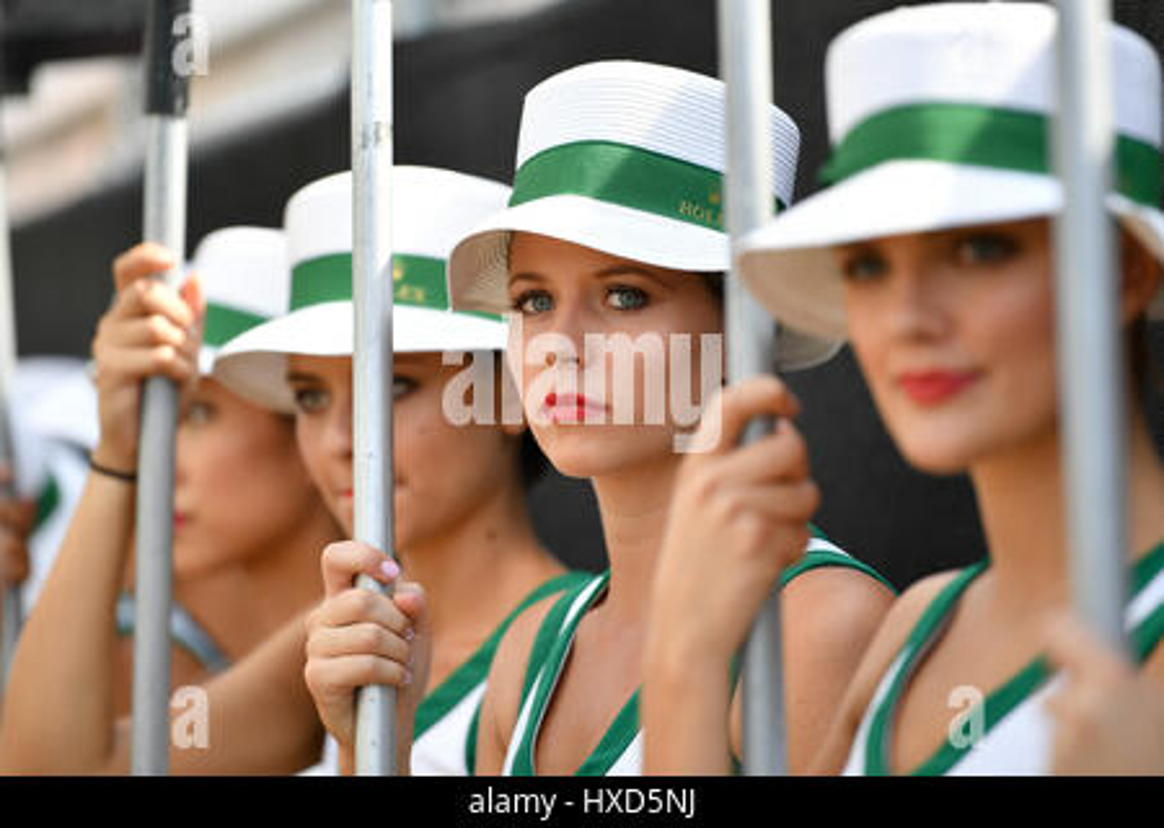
(1) In the actual world, the white straw hat at pixel column 624, row 179 is how far from the spot at column 885, row 298?
Solution: 0.38 m
(2) Quick one: depth of the green and white striped dress at pixel column 627, row 718?
Solution: 1.73 m
(3) The white straw hat at pixel column 624, row 179 — depth?
Solution: 1.75 m
(4) What's the depth of the woman at pixel column 609, row 394 in this frame?
Solution: 1.73 m
(5) Give me the depth of the green hat band at pixel column 627, row 182.
Solution: 1.75 m
(6) What's the extra depth of the spot at column 244, row 288 beyond the spot at column 885, row 298?
Solution: 0.98 m
